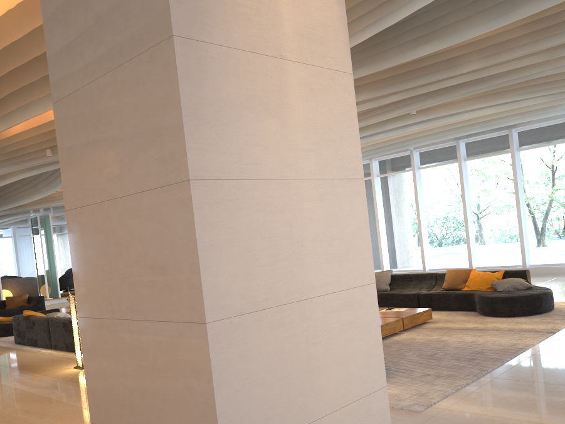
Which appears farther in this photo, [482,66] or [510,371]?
[482,66]

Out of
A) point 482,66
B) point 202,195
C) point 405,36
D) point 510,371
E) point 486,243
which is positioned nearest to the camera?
point 202,195

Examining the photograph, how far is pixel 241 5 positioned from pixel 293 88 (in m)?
0.48

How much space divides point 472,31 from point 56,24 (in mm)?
4431

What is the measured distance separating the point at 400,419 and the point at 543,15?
482 centimetres

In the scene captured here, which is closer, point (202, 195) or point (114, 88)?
point (202, 195)

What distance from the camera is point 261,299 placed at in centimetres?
265

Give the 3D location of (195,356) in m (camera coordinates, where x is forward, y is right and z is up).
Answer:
(2.48, -0.39, -0.65)

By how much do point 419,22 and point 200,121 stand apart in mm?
4482

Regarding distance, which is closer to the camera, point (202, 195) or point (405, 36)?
point (202, 195)

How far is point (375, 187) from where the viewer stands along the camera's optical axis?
627 inches

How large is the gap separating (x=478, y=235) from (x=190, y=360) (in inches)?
498

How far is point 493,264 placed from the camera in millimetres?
13679

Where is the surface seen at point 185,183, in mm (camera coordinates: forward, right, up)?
(2459, -422, 123)

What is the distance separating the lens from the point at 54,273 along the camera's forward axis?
70.9 feet

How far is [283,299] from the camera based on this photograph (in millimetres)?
2743

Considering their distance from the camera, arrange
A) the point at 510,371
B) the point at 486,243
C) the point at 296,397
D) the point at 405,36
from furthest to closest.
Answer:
1. the point at 486,243
2. the point at 405,36
3. the point at 510,371
4. the point at 296,397

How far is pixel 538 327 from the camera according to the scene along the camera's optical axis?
23.2 ft

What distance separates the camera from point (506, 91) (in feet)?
31.6

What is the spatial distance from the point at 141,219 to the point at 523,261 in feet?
39.7

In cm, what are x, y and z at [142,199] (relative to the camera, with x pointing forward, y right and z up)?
(272, -67, 6)

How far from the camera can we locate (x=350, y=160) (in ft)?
10.6

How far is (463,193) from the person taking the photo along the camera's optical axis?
1397 centimetres
